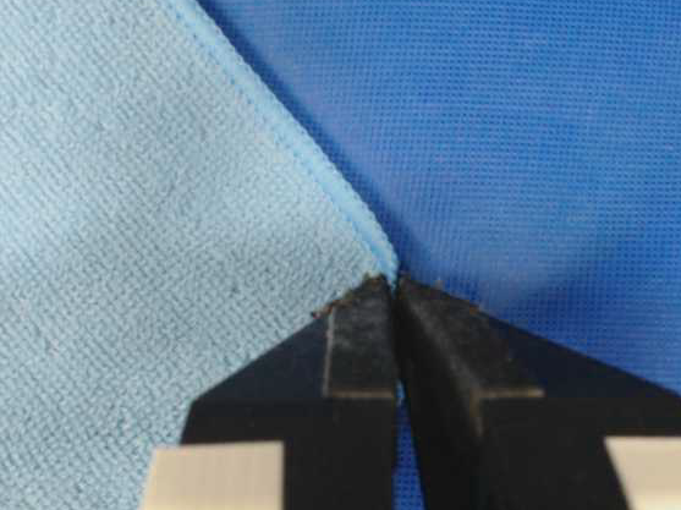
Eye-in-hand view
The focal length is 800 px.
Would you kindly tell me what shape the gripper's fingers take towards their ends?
They taper to narrow, blunt tips.
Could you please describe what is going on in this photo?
A dark gripper with worn, tapered fingertips is closed at the edge of a light blue cloth. The cloth lies over a darker blue surface with a fine woven or mesh-like texture.
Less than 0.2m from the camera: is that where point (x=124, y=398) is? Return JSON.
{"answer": true}
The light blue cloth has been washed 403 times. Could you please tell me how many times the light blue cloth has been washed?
403 times.
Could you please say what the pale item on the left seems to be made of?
It seems to be made of a soft, textured fabric, perhaps microfiber.
